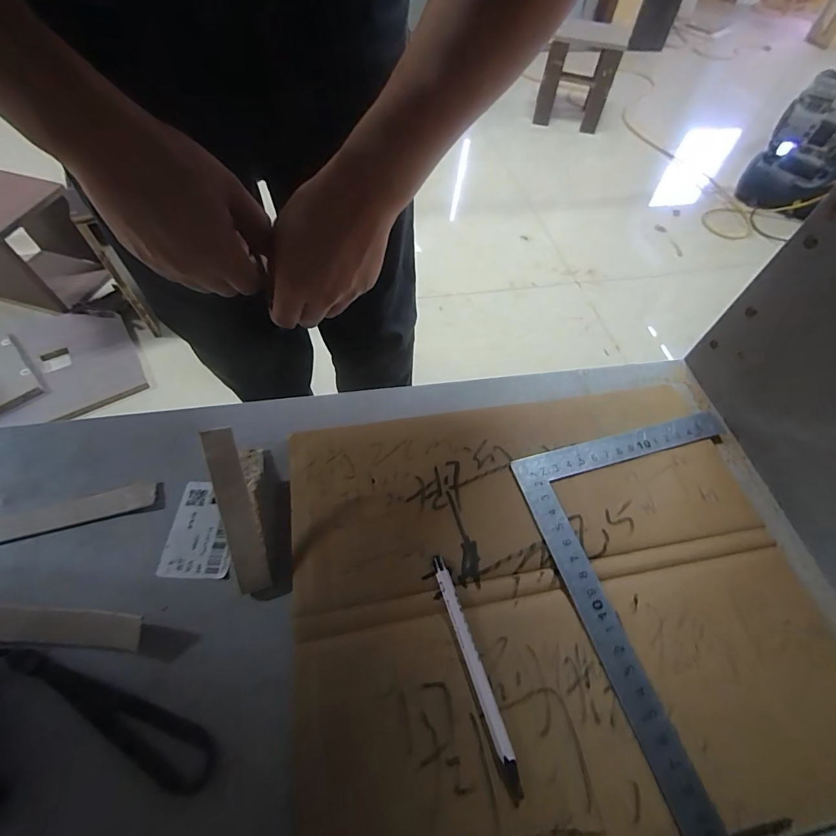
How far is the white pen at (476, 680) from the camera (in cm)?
21.7
